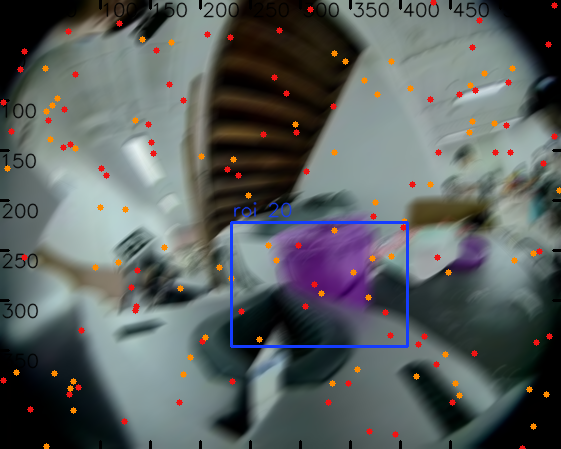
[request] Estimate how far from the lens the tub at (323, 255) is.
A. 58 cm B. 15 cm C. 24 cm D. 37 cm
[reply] B
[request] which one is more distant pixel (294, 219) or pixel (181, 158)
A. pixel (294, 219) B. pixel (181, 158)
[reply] B
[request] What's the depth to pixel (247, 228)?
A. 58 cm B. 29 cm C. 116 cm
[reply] A
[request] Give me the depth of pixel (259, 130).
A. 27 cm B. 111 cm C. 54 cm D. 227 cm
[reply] B
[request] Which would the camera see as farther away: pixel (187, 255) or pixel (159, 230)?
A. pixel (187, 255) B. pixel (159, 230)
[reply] A
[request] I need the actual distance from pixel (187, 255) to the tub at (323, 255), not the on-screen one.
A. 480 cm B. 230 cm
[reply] A
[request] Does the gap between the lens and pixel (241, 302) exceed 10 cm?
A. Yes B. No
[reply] B
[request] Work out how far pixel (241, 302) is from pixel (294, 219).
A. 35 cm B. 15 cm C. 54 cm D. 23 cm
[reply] C
